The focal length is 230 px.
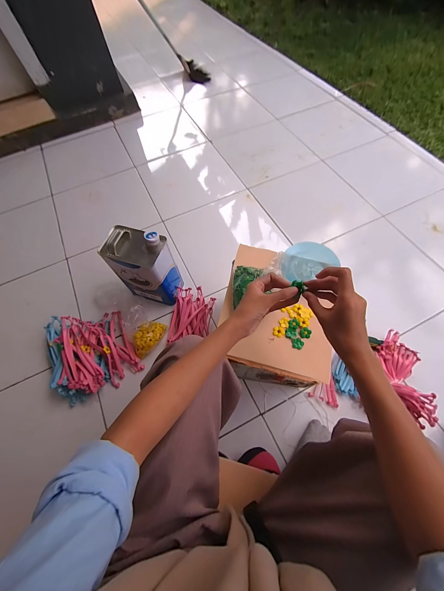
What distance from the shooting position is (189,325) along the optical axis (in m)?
0.72

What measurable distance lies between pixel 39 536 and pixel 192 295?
24.49 inches

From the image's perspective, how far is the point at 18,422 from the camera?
666 mm

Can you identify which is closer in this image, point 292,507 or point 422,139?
point 292,507

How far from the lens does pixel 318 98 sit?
4.293ft

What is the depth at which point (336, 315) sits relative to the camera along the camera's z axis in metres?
0.31

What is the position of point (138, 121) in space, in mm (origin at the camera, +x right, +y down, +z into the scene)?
(-470, -984, 1324)

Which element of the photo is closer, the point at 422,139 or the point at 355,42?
the point at 422,139

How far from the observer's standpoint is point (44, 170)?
3.508ft

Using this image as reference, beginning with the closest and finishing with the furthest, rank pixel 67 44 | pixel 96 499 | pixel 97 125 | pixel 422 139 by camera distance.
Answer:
pixel 96 499 < pixel 67 44 < pixel 97 125 < pixel 422 139

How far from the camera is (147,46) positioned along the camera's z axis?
1.50 meters

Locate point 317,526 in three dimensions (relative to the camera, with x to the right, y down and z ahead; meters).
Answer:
(0.132, 0.318, 0.323)

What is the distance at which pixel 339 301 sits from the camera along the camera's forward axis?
0.31m

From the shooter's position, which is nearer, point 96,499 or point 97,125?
point 96,499

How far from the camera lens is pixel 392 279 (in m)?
0.81

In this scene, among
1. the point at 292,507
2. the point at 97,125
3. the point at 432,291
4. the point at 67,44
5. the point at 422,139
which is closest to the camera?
the point at 292,507

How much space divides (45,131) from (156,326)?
3.958ft

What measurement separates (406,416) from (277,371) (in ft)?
0.71

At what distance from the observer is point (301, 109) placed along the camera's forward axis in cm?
129.9

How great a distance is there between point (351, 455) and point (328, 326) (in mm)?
183

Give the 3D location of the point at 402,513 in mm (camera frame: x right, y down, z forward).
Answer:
(193, 234, 251)

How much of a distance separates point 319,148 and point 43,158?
1.31 meters

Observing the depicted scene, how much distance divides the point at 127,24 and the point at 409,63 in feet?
6.29
